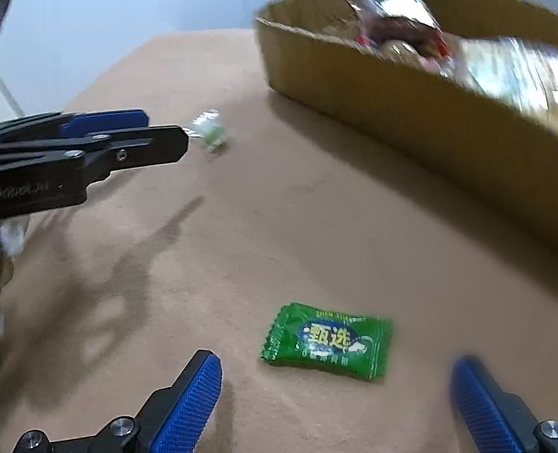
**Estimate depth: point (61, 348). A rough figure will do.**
0.16 metres

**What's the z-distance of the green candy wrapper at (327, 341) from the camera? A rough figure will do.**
0.12 metres

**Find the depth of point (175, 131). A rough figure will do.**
0.17 metres

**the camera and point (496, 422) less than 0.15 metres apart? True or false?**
true

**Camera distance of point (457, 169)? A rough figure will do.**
0.15 metres

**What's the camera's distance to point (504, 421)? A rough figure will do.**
0.06 metres

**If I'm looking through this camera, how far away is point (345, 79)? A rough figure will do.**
0.16 metres

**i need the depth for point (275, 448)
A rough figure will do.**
0.11 metres

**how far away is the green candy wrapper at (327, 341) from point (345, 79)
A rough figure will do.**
0.13 metres

